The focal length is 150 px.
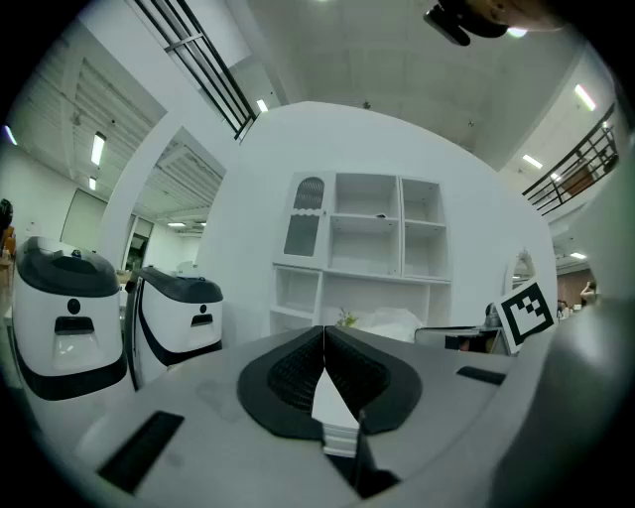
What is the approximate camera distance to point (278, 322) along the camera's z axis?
2.882 feet

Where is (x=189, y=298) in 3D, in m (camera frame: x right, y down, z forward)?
(-0.714, 0.244, 0.652)

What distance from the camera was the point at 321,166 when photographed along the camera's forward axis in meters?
1.263

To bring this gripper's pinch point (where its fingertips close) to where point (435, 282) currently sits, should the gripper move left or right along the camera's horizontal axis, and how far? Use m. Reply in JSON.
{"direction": "right", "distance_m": 0.588}

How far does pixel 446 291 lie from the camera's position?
660 millimetres

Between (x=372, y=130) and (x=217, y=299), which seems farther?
(x=372, y=130)

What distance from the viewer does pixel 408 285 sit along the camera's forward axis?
90.2cm

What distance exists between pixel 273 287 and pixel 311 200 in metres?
0.564

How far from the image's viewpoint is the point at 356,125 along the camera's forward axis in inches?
53.13

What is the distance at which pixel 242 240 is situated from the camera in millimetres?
1248

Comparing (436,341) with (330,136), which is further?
(330,136)

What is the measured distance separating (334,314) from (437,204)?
0.985 meters

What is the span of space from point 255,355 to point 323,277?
2.545 feet

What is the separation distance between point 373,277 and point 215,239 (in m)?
1.470

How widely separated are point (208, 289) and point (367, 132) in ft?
6.505

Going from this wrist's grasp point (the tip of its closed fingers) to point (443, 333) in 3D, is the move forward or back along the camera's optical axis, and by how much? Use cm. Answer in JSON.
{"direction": "forward", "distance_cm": 3.7}

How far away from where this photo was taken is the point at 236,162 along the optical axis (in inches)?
63.15

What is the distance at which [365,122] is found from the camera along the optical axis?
1.343 m

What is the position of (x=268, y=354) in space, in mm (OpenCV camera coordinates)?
(-26, 52, 66)

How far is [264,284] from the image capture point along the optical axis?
110.3 cm

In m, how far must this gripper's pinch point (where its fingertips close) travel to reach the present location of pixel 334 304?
0.904

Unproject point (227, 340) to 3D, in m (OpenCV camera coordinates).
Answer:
(-0.769, 0.732, 1.040)

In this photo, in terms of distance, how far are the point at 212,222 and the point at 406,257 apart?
1837 millimetres

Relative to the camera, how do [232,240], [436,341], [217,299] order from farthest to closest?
[232,240], [217,299], [436,341]

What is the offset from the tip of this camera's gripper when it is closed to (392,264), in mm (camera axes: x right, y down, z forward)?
(423, 10, 724)

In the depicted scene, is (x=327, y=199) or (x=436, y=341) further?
(x=327, y=199)

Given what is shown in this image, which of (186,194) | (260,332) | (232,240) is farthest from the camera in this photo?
(186,194)
